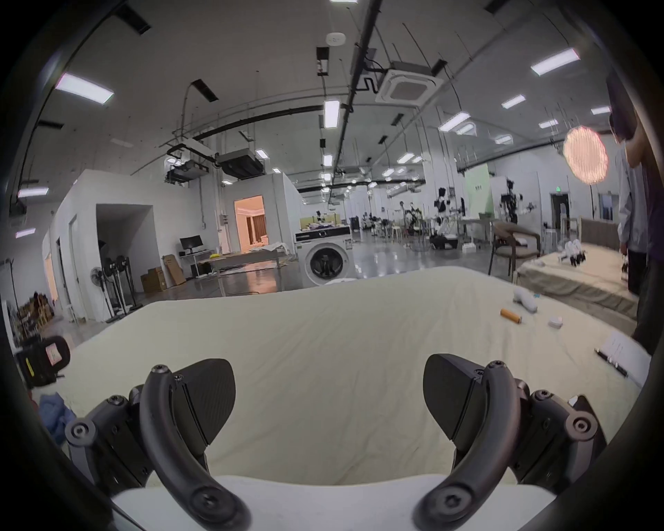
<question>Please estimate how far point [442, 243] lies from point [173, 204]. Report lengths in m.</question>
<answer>7.597 metres.</answer>
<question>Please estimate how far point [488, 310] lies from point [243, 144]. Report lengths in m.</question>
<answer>9.299 metres.</answer>
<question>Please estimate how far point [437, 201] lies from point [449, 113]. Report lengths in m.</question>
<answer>5.191 metres.</answer>
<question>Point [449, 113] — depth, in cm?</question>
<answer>545.8 centimetres.</answer>
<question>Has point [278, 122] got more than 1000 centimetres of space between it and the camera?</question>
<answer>No.</answer>
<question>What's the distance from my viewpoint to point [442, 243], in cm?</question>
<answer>423.6 centimetres.</answer>
